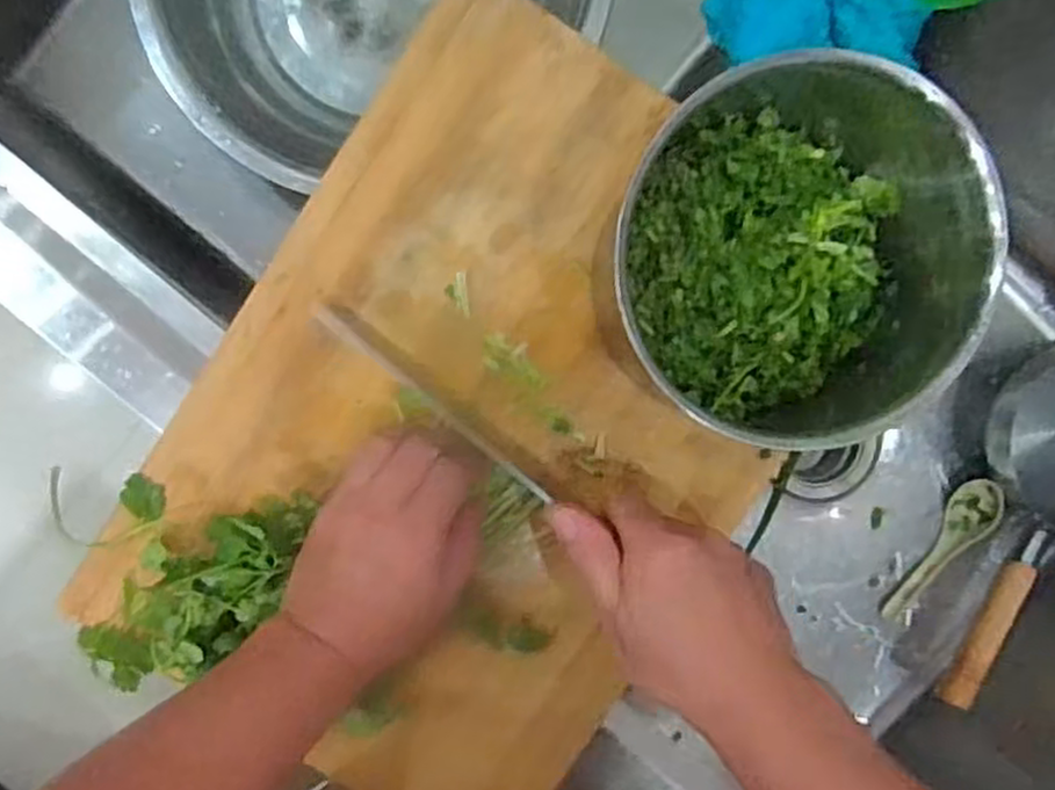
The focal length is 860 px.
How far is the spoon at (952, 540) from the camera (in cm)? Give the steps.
Opposite edges: (987, 478), (898, 620)
Actual span across the view ≈ 16.1 cm
Span in pixels = √((987 - 898)² + (620 - 478)²) = 168 px
Depth = focal length × actual span / span in pixels = 860 × 16.1 / 168 = 82.4 cm
